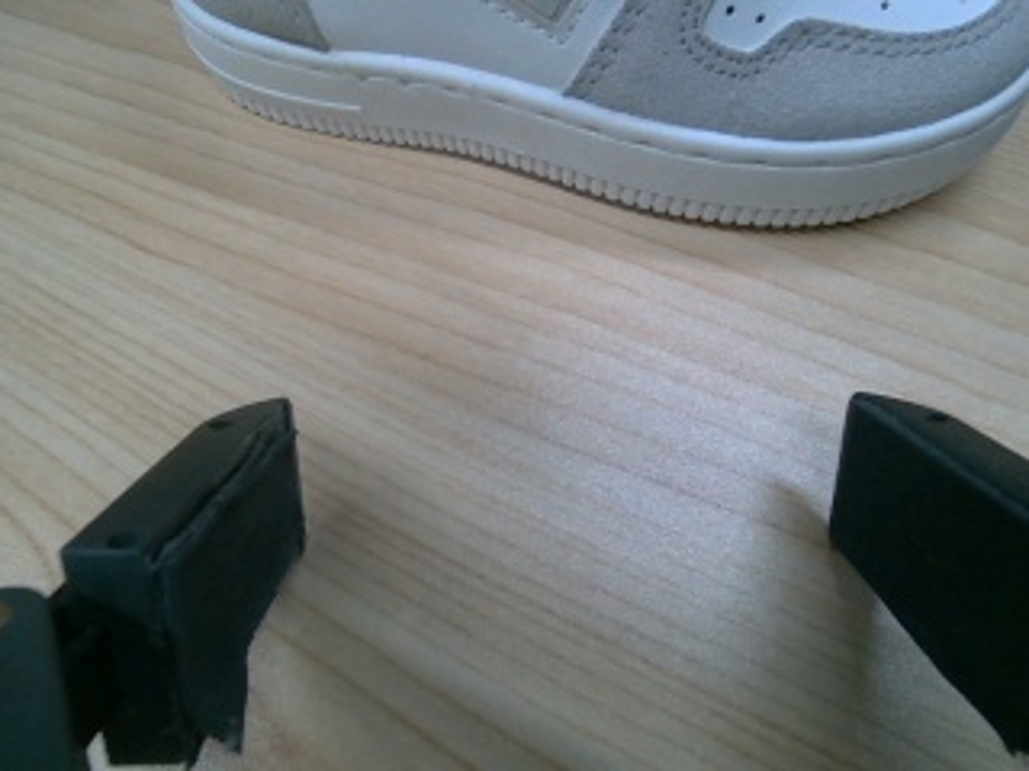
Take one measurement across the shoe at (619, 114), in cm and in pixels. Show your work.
Real size ≈ 14.4 cm
Edges: (262, 114), (1017, 114)
Apparent size = 1017 - 262 = 755 px
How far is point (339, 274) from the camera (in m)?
0.13
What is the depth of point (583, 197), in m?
0.14
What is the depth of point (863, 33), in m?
0.11
